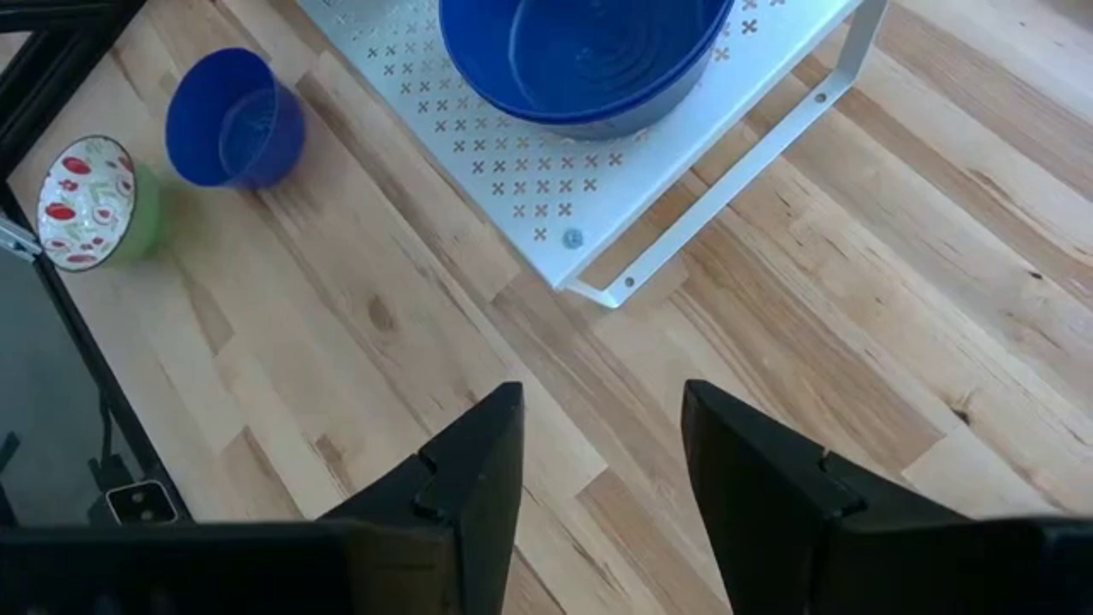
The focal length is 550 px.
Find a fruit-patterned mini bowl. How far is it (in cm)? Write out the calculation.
Pixel: (99, 188)
Endpoints: (99, 135), (99, 263)
Size in the image = 263 - 135 = 128 px
True size ~ 11.6 cm
Depth = focal length * true size / size in the image = 550 * 11.6 / 128 = 49.8 cm
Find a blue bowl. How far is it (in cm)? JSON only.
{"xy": [586, 67], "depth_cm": 24.8}
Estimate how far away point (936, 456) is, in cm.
31.5
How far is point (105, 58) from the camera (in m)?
0.578
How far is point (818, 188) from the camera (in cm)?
35.0
